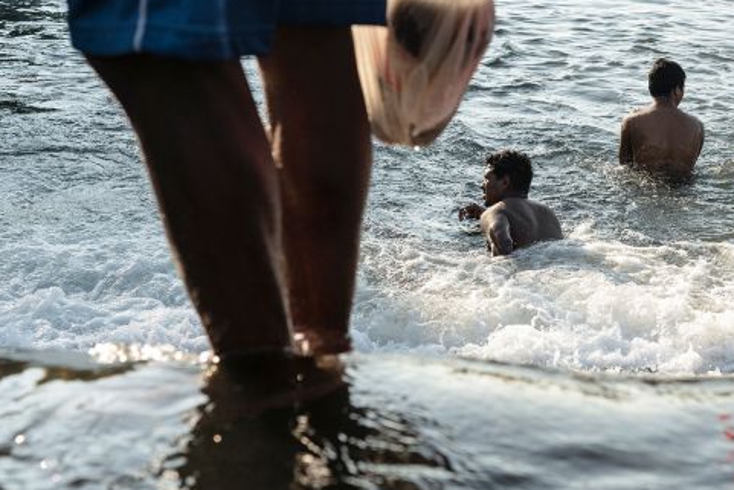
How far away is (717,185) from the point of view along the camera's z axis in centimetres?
856

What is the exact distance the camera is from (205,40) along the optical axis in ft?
5.69

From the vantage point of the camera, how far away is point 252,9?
1783mm

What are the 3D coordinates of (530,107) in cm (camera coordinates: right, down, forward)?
(134, -113, 1099)

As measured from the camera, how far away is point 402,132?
2.59 metres

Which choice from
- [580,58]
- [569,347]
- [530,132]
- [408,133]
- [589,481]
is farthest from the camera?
[580,58]

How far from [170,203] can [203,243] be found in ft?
0.23

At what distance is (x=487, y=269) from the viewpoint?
6909mm

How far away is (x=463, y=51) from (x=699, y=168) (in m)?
6.79

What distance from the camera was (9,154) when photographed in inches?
348

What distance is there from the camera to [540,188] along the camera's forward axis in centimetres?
874

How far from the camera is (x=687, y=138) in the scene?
843 cm

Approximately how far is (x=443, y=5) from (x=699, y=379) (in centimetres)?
86

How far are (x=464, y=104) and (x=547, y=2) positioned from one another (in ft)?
18.3

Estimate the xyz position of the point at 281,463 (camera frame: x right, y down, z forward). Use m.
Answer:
(-0.10, 0.26, 1.60)

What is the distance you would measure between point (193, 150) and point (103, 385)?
35 centimetres

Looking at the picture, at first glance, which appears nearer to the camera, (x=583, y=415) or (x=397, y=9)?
(x=583, y=415)

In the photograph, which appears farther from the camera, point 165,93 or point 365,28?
point 365,28

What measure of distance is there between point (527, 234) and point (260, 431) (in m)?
5.46

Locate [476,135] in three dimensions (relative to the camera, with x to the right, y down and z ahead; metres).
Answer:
(0.83, -0.83, 10.16)

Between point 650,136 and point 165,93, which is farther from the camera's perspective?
point 650,136

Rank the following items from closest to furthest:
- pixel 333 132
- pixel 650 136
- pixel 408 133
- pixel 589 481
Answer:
1. pixel 589 481
2. pixel 333 132
3. pixel 408 133
4. pixel 650 136

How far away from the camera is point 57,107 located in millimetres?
10151
